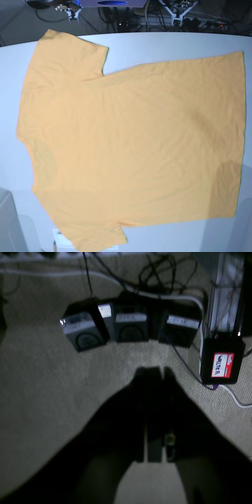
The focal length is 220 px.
larger camera distance the red-and-white label near column 222, row 363 or the beige carpet near column 28, row 389 = the beige carpet
point column 16, row 323 distance from viewpoint = 26.5 inches
true distance the beige carpet near column 28, row 389 to the red-and-white label near column 222, row 363 = 25.7 inches
depth reading for point column 240, row 360 = 21.4 inches
point column 104, row 388 depth value = 30.5 inches
closer: point column 93, row 395 or point column 8, row 428 = point column 93, row 395
camera depth of point column 144, row 336 = 23.6 inches
